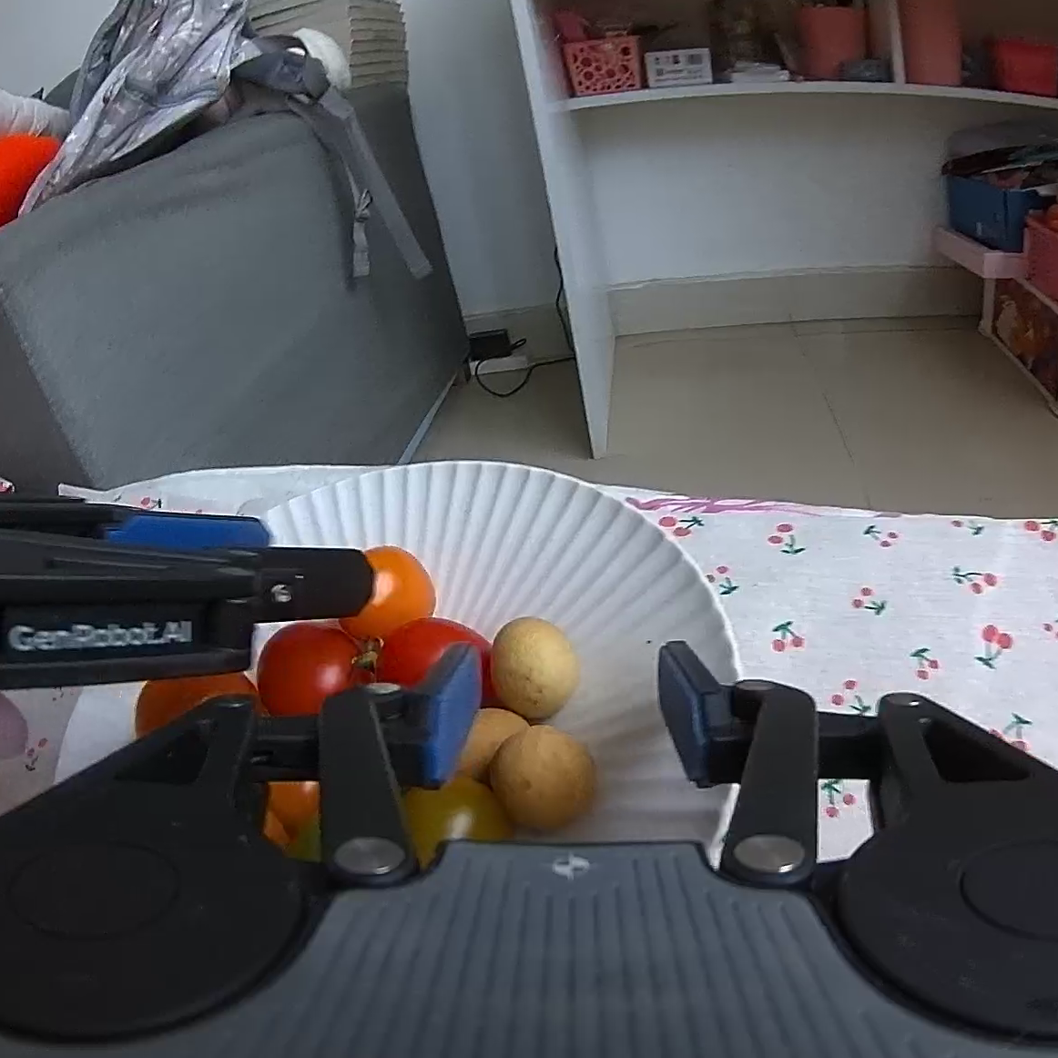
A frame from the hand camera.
the tan round fruit at pixel [535, 667] measured width (metres) = 0.026
distance camera to the tan round fruit at pixel [535, 667] (metres) = 0.178
real distance the cherry-print cloth at pixel [1030, 611] to the tan round fruit at pixel [535, 667] (metres) = 0.174
the cherry-print cloth at pixel [1030, 611] z-depth (metres) = 0.198
